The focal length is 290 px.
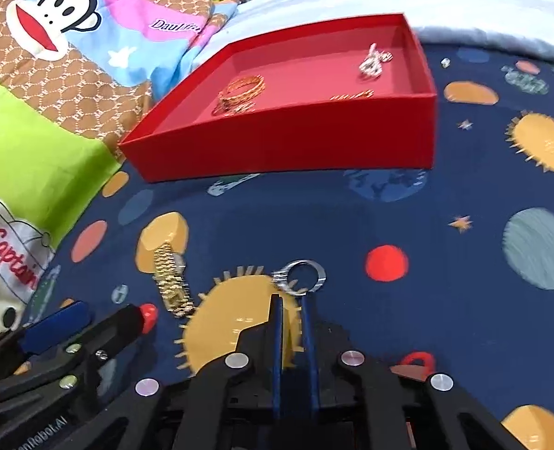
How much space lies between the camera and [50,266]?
9.34 inches

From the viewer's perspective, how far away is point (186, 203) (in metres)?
0.21

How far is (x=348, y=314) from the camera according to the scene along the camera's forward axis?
12.0 cm

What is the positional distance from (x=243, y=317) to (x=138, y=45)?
1.705 feet

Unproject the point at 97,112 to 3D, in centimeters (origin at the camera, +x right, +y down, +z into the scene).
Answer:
(-25.3, -15.8, 32.7)

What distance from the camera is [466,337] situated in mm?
93

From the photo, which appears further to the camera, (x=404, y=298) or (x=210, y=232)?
(x=210, y=232)

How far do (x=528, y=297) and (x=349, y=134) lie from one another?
0.12m

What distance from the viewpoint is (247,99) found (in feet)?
0.96

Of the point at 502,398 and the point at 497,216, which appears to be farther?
the point at 497,216

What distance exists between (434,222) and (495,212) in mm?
37

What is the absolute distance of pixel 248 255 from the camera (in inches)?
6.25

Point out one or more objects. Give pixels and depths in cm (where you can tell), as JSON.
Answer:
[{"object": "gold bracelet", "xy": [242, 87]}, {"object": "gold watch", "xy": [172, 285], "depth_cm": 15.1}, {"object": "small bead", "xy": [444, 62], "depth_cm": 23.6}, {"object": "thin gold chain", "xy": [350, 95]}, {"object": "silver ring", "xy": [300, 276]}, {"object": "red tray", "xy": [287, 148], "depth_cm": 17.3}]

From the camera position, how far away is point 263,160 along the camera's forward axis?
0.613ft

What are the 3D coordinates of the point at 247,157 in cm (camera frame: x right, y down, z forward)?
(-2.0, -4.5, 18.9)

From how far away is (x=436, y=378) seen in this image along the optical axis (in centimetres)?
6.3

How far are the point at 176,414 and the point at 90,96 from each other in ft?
1.41

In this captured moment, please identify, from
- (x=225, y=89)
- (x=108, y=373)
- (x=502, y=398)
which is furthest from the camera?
(x=225, y=89)
